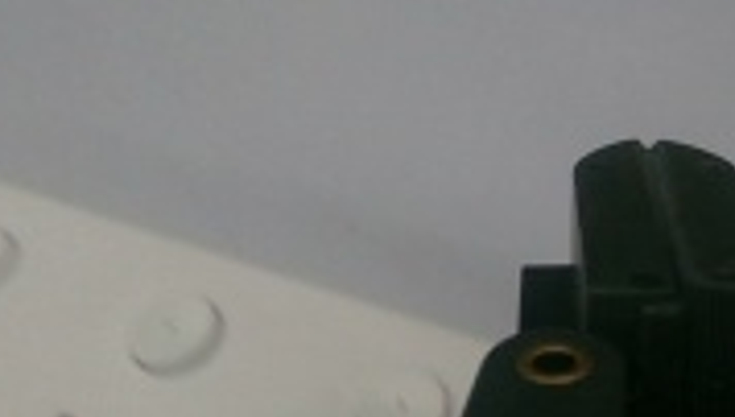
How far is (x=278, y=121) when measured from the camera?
0.214 metres

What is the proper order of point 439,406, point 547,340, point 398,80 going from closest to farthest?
point 547,340 → point 439,406 → point 398,80

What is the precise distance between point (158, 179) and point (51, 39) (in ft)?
0.182

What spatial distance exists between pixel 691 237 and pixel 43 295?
0.359 ft

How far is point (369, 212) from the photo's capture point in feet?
0.643

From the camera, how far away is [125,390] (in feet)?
0.465

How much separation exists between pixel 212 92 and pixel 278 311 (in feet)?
0.289

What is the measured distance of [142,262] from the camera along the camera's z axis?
0.509 feet

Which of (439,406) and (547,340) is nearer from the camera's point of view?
(547,340)

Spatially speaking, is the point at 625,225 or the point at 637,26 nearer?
the point at 625,225

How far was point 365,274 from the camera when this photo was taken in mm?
186

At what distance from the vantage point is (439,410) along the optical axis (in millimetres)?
134

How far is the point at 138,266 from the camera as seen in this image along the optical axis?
0.508 feet

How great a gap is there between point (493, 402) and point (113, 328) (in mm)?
95

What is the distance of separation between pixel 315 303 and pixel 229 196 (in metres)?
0.060

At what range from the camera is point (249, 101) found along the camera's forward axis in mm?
218

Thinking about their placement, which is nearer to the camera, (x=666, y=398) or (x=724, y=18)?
(x=666, y=398)

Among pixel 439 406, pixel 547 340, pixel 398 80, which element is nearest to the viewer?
pixel 547 340

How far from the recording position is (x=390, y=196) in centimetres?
19.8

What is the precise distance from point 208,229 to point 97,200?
26mm

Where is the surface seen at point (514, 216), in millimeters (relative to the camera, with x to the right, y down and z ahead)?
(32, 2, 193)

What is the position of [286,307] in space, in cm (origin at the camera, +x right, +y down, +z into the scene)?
(-1.2, 1.5, 14.8)

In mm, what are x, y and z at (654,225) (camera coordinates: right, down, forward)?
(27, 2, 80)
